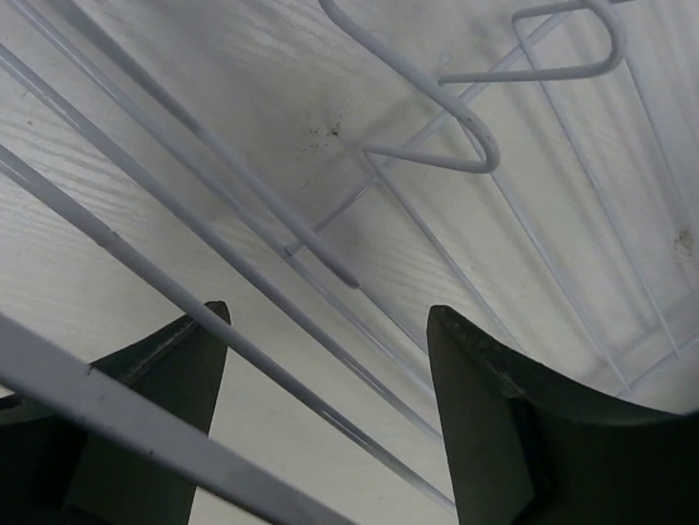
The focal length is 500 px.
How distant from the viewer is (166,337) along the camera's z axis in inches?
4.38

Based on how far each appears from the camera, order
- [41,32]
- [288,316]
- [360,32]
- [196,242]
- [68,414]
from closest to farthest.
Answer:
[68,414] < [41,32] < [360,32] < [196,242] < [288,316]

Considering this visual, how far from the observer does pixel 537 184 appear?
8.12 inches

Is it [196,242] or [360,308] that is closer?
[196,242]

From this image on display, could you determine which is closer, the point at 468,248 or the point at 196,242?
the point at 196,242

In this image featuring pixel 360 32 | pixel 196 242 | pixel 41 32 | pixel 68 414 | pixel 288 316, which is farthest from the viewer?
pixel 288 316

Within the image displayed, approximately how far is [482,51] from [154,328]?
159 mm

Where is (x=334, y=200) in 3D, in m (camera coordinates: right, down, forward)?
(-0.006, -0.023, 0.185)

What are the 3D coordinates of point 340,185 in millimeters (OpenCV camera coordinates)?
(-3, -29, 183)

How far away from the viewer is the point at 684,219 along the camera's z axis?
0.238 meters

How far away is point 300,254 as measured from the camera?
0.192m

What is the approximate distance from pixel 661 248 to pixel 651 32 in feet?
0.347

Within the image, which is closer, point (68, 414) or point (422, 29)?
point (68, 414)

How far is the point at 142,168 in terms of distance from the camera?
6.30 inches

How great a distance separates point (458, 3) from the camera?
163 millimetres

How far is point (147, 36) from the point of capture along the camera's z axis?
145 mm

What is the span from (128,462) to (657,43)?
0.739ft

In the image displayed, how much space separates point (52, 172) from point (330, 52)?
98 millimetres

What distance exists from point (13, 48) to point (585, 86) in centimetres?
19.6

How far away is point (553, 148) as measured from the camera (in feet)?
0.657

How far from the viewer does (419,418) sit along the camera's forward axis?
0.249 metres

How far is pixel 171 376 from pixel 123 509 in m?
0.027

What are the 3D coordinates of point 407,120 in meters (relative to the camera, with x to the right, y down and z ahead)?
(0.021, -0.051, 0.178)
